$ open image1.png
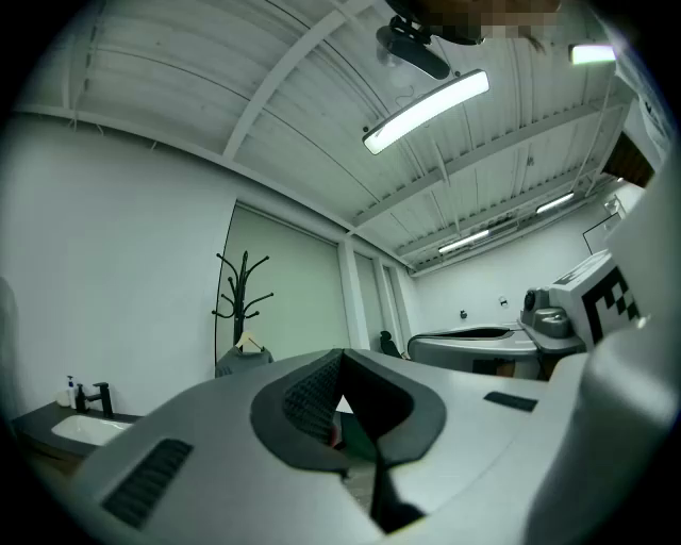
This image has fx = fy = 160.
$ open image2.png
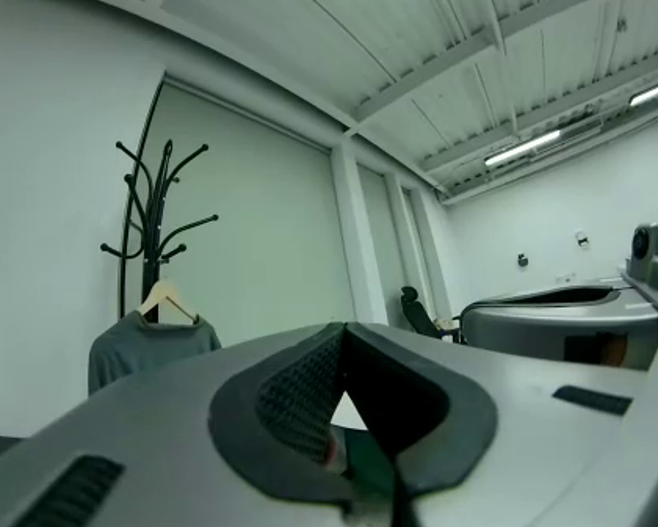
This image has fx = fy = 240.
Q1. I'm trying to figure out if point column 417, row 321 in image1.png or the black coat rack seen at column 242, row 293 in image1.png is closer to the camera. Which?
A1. black coat rack seen at column 242, row 293 in image1.png

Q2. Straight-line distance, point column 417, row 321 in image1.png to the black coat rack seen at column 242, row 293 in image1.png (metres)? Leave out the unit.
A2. 4.00

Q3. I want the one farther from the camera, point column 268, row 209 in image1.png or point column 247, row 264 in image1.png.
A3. point column 268, row 209 in image1.png

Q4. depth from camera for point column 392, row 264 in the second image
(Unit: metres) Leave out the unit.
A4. 2.49

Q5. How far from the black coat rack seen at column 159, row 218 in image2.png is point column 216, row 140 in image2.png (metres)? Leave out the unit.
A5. 0.97

